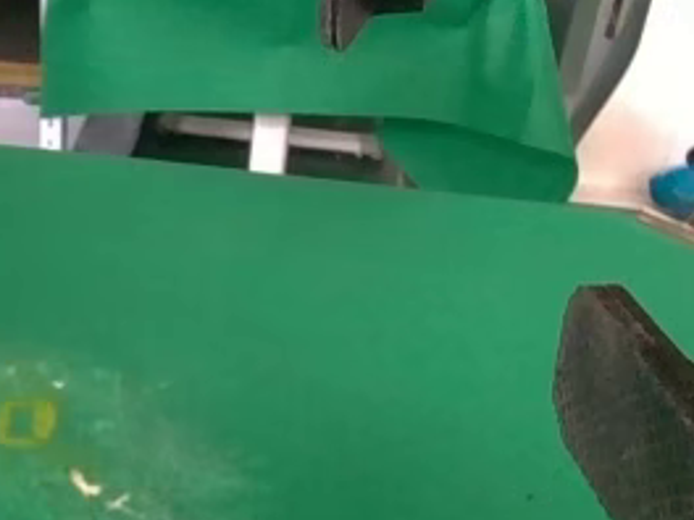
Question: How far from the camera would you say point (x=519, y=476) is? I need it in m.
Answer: 0.60

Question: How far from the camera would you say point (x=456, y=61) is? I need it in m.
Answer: 1.26

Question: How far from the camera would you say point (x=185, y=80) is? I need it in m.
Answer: 1.26

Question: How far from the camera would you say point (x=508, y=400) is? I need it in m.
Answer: 0.65

